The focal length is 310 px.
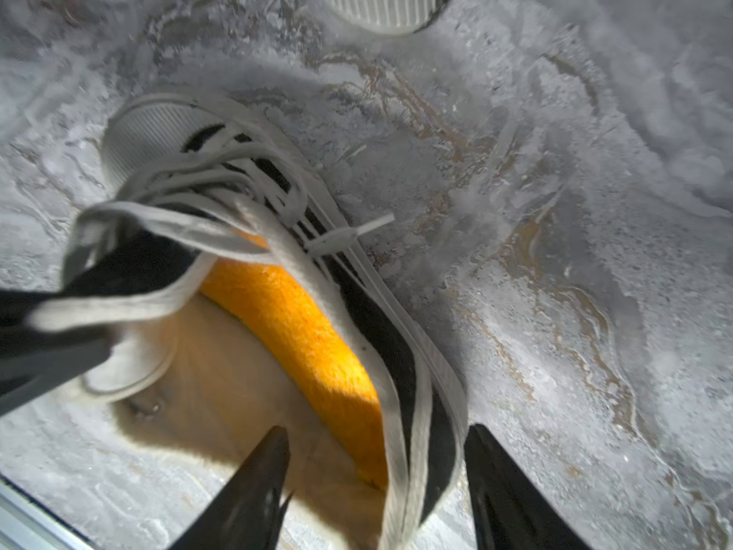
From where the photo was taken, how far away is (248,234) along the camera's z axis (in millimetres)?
107

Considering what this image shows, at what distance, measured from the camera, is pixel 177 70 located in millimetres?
190

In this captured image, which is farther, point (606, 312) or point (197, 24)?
point (197, 24)

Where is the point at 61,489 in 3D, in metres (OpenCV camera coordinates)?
(-0.228, 0.150, 0.244)

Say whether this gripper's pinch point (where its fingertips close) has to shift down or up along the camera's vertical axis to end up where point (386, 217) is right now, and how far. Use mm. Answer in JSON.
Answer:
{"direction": "up", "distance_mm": 80}

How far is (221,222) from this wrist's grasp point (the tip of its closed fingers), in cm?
8.6

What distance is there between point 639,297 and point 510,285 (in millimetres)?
66

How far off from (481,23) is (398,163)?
79 mm

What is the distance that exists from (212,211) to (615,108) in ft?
0.635

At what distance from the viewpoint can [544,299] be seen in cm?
16.5

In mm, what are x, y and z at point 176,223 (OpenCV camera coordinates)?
(-62, -16, 103)

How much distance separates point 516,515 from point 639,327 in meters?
0.144

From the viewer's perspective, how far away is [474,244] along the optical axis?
0.169 meters

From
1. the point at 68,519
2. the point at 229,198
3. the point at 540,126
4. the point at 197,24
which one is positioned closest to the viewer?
the point at 229,198

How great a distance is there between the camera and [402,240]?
0.176 metres

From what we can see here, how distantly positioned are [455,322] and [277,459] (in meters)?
0.115

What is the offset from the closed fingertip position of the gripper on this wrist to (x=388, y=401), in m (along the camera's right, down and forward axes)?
(0.003, -0.008, 0.012)

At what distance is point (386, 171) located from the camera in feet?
0.570

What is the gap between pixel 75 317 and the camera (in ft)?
0.301

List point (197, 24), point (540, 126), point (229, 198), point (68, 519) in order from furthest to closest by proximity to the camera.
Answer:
1. point (68, 519)
2. point (197, 24)
3. point (540, 126)
4. point (229, 198)

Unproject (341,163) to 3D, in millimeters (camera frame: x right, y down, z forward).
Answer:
(-14, -60, 178)

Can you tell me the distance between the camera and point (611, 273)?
15.8 centimetres

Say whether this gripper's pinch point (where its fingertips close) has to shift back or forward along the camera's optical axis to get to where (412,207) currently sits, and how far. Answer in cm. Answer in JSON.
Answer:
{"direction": "forward", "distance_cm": 7.7}

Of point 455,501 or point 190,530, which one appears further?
point 455,501

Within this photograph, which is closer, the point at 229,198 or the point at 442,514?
the point at 229,198

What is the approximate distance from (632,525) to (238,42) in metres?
0.342

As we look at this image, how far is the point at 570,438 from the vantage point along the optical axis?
0.170 meters
